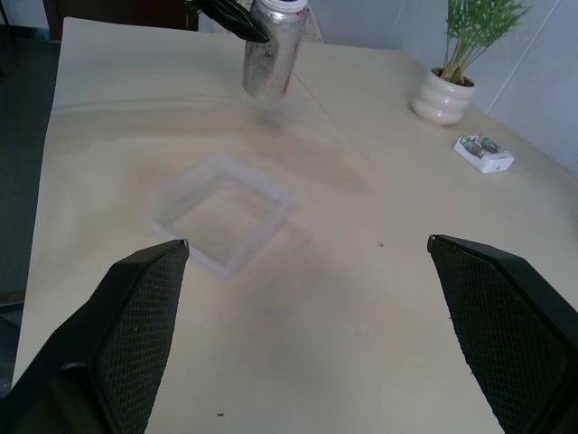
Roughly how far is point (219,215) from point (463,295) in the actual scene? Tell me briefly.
Estimated: 29.7 cm.

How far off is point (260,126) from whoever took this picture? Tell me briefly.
About 51.0 cm from the camera.

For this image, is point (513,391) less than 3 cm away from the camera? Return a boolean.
False

